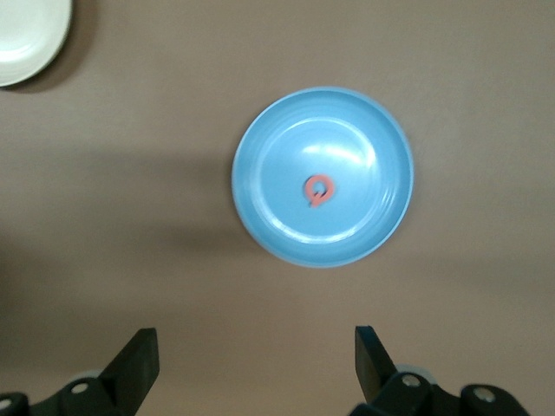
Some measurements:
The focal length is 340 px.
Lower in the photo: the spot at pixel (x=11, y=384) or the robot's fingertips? the spot at pixel (x=11, y=384)
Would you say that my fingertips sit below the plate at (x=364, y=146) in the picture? yes
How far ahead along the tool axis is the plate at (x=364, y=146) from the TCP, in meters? 0.226 meters
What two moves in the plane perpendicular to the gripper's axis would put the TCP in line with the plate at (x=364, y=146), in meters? 0.109 meters to the right, 0.105 meters up
